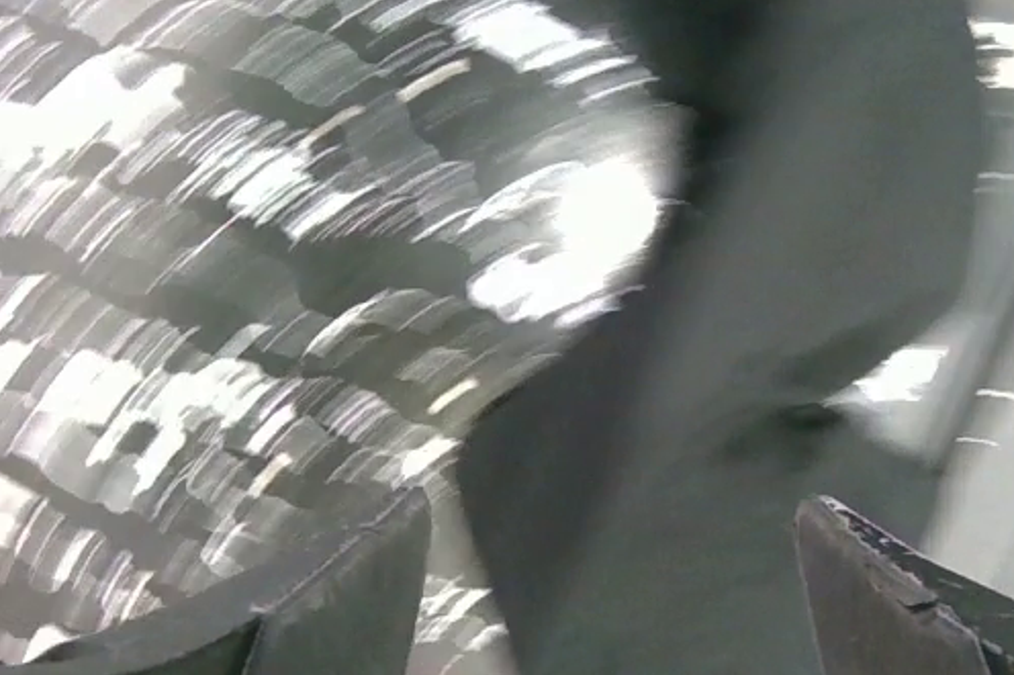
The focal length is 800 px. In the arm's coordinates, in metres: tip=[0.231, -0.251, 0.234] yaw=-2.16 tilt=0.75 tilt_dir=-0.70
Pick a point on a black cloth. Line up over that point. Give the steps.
Black cloth: at (634, 483)
Going straight down, the gripper lands at: (564, 392)
Error right in the image ≈ 0.034 m
Error up in the image ≈ -0.044 m
Image right, in the arm's axes = (cos(yaw), sin(yaw)) = (cos(-2.16), sin(-2.16)) = (-0.556, -0.831)
Image up, in the arm's axes = (-sin(yaw), cos(yaw)) = (0.831, -0.556)
Move = error right * image right + error up * image up = 0.034 * (-0.556, -0.831) + (-0.044) * (0.831, -0.556) = (-0.055, -0.004) m
New position = tip + move = (0.231, -0.251) + (-0.055, -0.004) = (0.176, -0.255) m
Length of the move = sqrt((-0.055)^2 + (-0.004)^2) = 0.055 m
Lined up before the move (within 0.02 m)? 0.055 >= 0.02, so no
